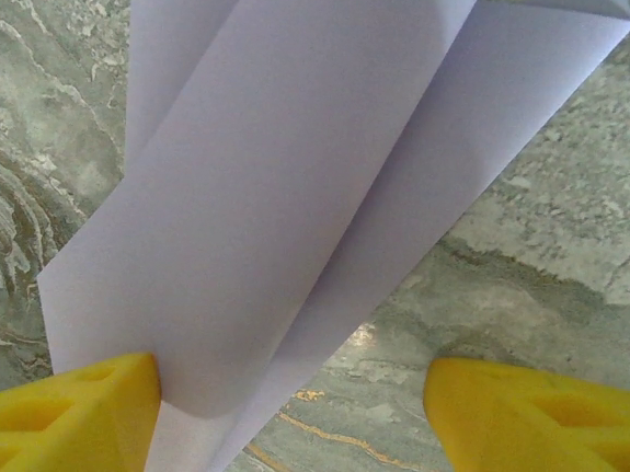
The gripper must shift which way to line up with the paper sheet at (456, 144), left or right? Tell me briefly. Should be right.
For alignment with the paper sheet at (456, 144), how much vertical motion in the tool frame does the gripper need? Use inches. No need to be exact. Tell me briefly. I'd say 2 in up.
depth from camera for the paper sheet at (456, 144)
Use inches. No need to be exact. Tell me briefly. I'd say 3 in.
